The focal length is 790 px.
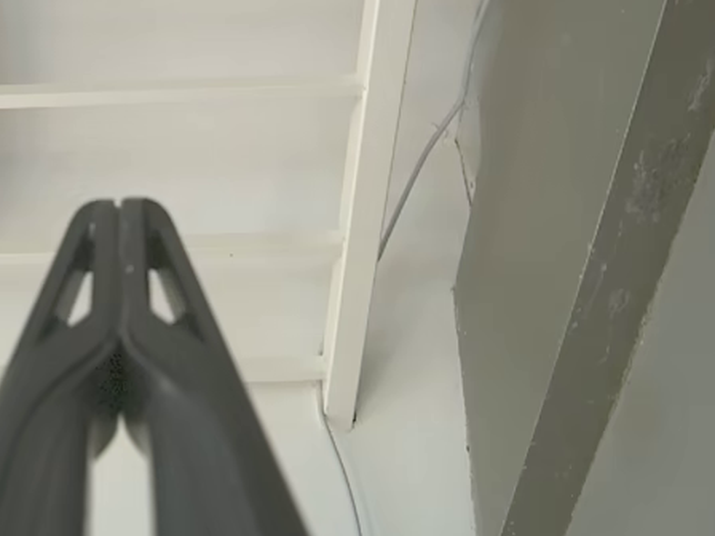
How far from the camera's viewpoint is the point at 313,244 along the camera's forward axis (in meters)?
0.91

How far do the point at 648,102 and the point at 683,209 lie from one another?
0.12 m

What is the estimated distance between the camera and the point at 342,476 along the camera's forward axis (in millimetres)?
1063

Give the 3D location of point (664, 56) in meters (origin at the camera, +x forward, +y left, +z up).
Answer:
(0.700, -0.235, 0.170)

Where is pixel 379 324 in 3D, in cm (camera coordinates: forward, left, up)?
(110.4, -2.4, -7.2)

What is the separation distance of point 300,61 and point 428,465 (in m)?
0.54

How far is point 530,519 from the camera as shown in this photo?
1.03m

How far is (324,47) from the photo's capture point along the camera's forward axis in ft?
3.38

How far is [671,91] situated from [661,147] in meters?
0.05

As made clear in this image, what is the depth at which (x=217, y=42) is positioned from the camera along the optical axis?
3.240 feet

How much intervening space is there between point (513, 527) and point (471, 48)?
560 mm

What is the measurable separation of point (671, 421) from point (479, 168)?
0.33 meters

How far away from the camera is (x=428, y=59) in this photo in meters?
1.05

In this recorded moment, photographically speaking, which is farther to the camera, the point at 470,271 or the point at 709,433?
the point at 470,271

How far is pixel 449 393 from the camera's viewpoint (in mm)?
1120

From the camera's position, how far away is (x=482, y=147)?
39.59 inches

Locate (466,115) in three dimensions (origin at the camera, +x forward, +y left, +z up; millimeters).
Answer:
(1043, -132, 191)

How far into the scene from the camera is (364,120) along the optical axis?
2.683 feet

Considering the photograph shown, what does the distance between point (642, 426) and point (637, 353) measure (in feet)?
0.23
